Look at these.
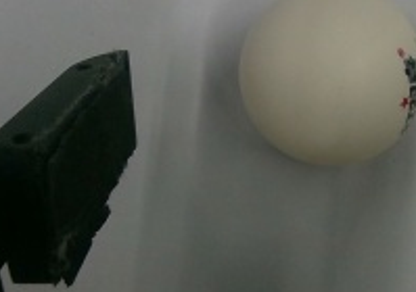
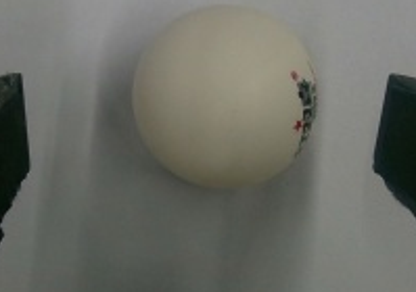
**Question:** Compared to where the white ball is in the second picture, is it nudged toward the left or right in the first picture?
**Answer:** right

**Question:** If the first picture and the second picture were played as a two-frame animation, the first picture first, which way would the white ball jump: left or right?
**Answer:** left

